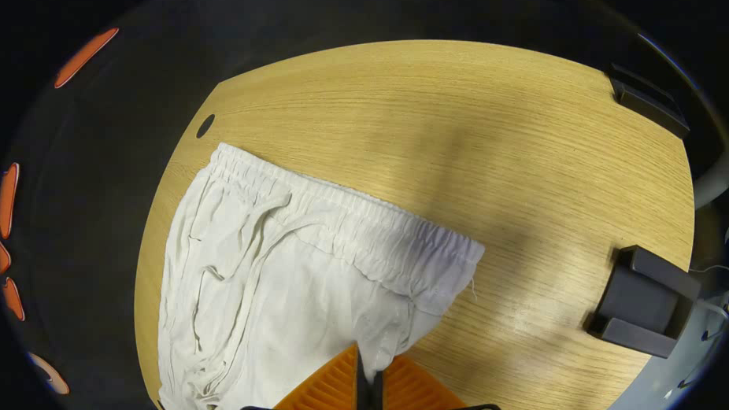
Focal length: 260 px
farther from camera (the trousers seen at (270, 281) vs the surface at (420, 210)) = the trousers seen at (270, 281)
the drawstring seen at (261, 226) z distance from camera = 202mm
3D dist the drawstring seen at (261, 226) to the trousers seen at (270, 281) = 54mm
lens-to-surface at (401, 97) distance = 196mm
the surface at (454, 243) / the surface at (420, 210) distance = 33mm
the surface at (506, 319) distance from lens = 107mm
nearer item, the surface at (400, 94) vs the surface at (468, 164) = the surface at (468, 164)
